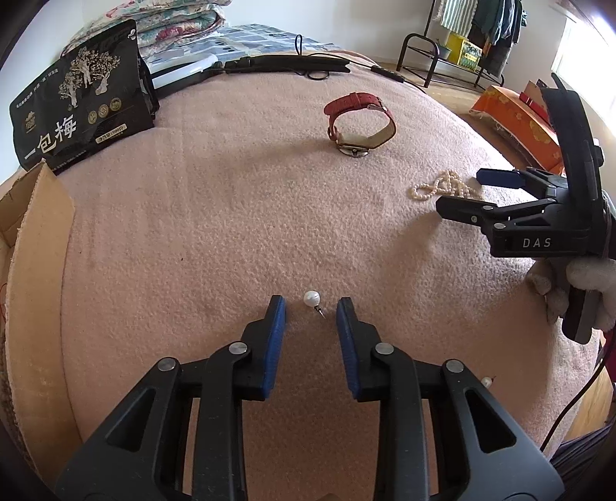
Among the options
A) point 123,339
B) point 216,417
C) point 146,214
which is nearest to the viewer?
point 216,417

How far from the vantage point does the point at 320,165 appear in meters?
0.187

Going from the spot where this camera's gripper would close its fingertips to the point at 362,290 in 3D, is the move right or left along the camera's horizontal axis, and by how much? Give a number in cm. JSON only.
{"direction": "right", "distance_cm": 3.1}

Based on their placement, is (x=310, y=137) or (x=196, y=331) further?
(x=310, y=137)

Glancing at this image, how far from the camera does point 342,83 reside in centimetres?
30.7

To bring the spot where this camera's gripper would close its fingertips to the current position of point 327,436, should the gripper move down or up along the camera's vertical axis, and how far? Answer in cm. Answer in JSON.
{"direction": "down", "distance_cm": 6.2}

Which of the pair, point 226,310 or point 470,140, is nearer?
point 226,310

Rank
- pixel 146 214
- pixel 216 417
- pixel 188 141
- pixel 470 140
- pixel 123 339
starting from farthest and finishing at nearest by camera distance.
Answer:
1. pixel 470 140
2. pixel 188 141
3. pixel 146 214
4. pixel 123 339
5. pixel 216 417

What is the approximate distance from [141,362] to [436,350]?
17.2 centimetres

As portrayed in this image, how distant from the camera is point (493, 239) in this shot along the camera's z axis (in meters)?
0.104

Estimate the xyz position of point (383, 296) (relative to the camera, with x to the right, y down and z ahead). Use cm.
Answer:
(4.4, 3.1, 13.3)

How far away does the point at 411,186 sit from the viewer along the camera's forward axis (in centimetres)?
18.5

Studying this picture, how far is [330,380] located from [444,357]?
0.071 m

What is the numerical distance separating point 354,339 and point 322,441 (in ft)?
0.212

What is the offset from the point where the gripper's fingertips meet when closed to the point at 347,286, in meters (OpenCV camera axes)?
(0.023, -0.010, 0.004)

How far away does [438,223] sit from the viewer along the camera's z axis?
0.547 feet

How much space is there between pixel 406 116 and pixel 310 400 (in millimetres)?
317

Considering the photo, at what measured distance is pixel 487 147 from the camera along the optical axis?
0.865 ft

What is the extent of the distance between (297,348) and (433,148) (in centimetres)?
24.4

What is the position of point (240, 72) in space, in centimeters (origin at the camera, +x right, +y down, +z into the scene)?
(-11.5, -28.6, 31.1)

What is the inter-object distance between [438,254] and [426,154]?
12.3 centimetres

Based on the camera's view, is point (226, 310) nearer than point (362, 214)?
Yes

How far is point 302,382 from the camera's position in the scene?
10.5 cm

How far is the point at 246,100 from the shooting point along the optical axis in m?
0.249

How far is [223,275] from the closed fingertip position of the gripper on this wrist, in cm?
5.2

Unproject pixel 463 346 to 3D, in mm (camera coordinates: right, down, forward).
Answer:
(99, 66, 118)

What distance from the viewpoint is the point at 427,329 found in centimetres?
12.4
